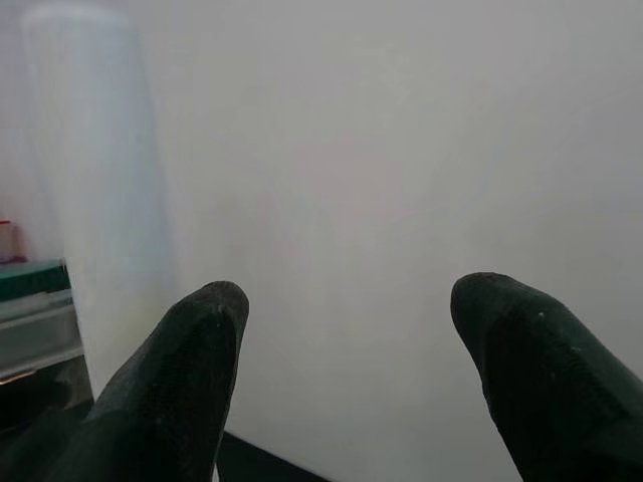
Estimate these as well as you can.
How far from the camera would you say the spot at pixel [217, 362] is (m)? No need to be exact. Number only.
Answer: 0.08
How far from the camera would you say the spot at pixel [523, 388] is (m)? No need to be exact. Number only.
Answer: 0.07
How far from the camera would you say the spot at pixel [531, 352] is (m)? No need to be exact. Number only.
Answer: 0.07
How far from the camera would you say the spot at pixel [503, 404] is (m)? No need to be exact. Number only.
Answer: 0.07
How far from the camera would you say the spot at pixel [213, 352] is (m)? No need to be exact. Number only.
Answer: 0.07
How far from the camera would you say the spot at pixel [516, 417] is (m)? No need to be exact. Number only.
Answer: 0.07
